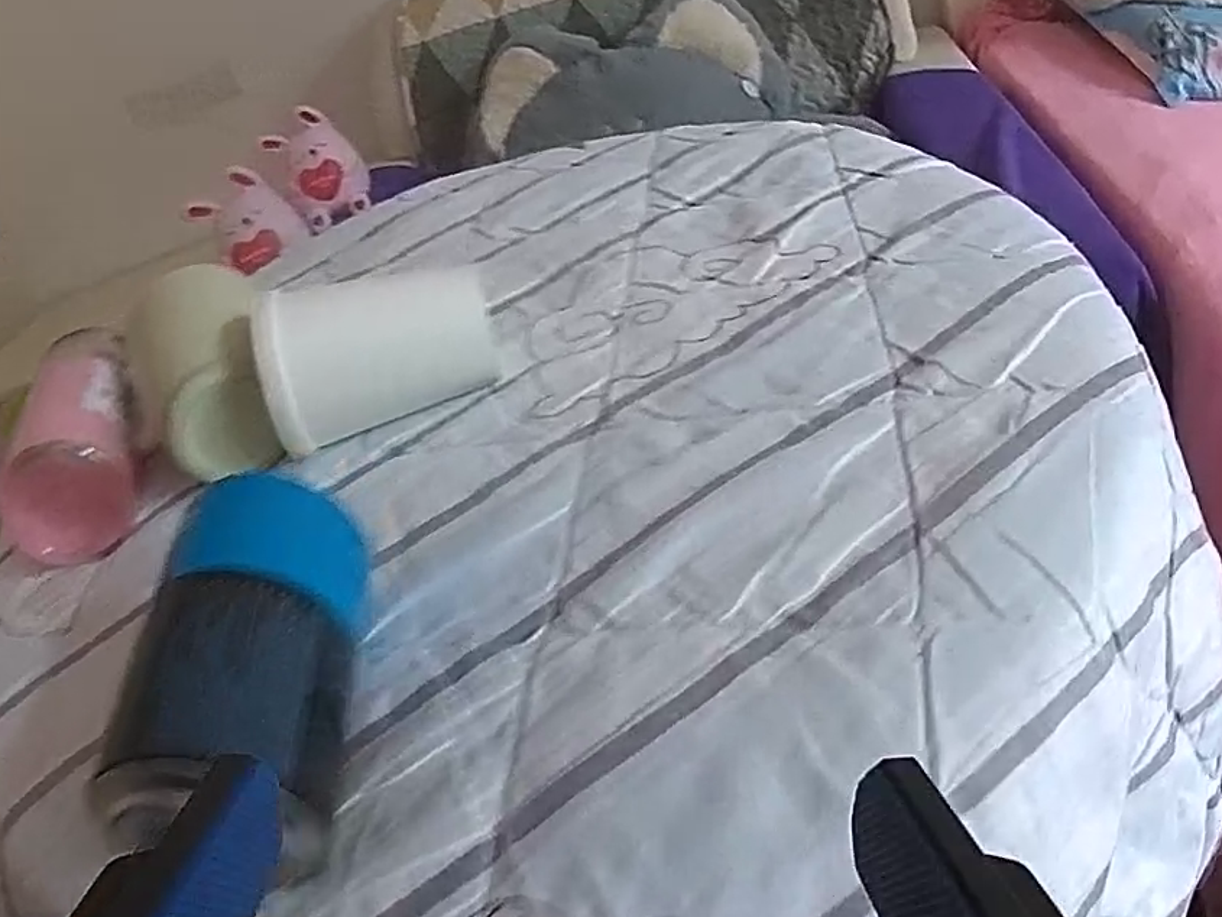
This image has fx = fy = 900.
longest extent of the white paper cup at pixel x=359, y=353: 95mm.
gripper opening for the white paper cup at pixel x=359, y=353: 60mm.
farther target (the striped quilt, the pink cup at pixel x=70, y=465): The pink cup.
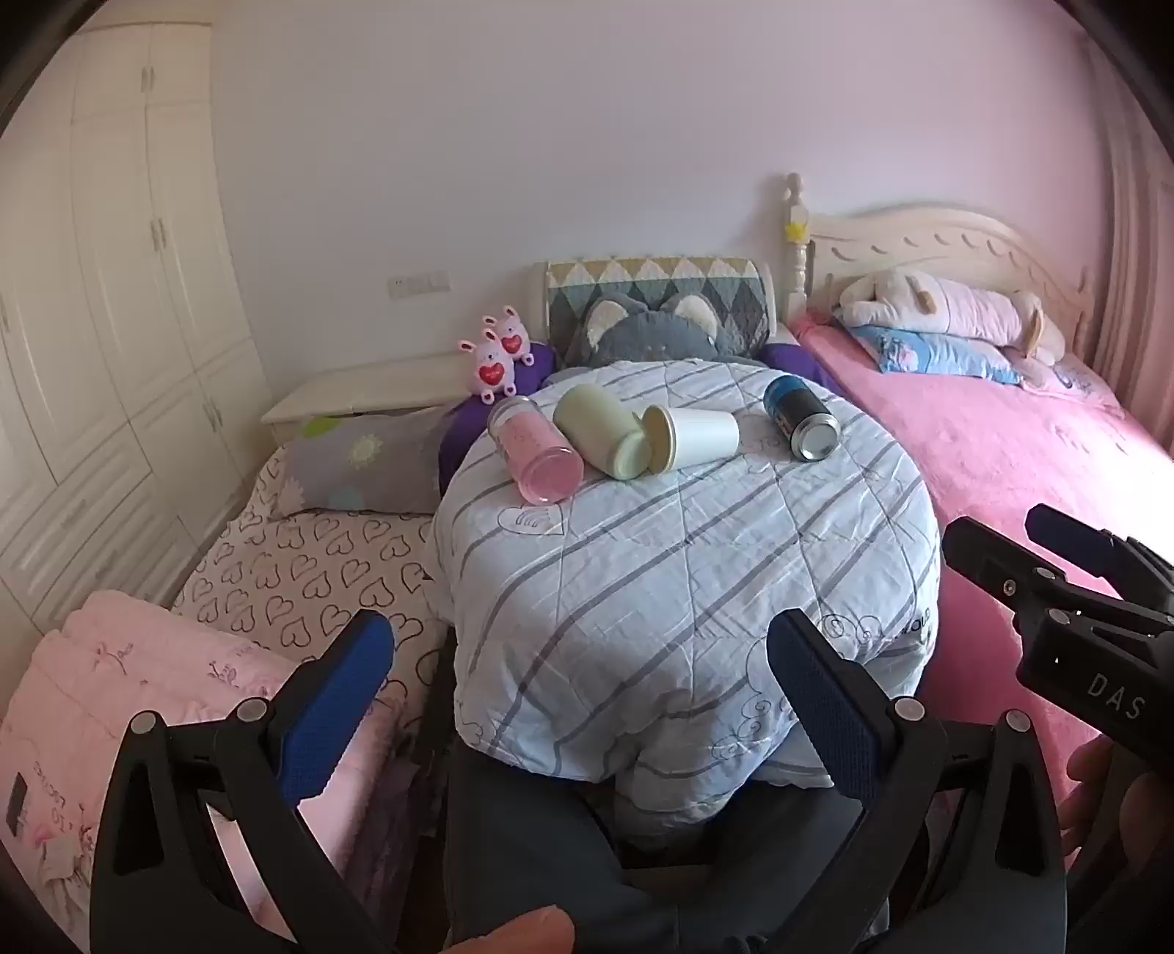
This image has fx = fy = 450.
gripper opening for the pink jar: 63mm.
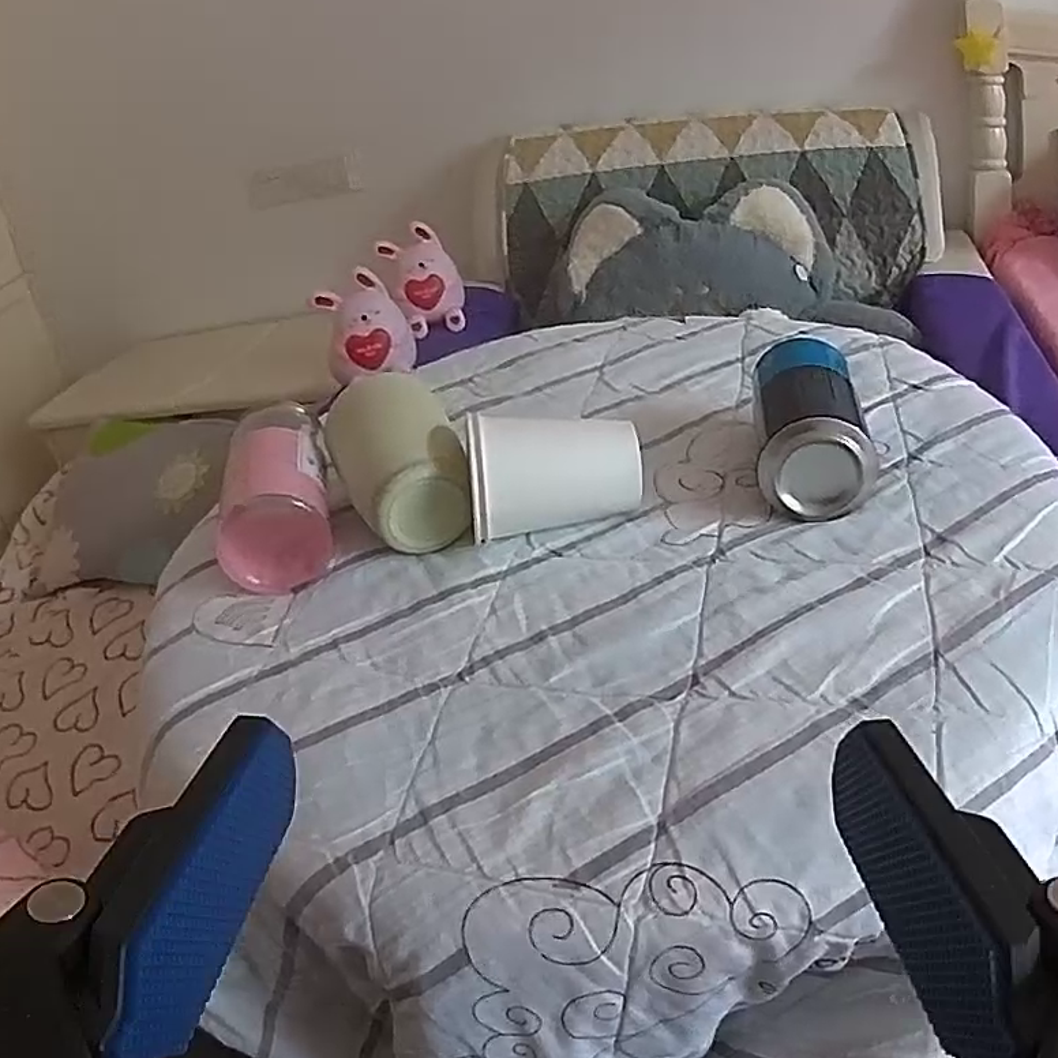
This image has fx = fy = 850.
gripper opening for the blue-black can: 54mm.
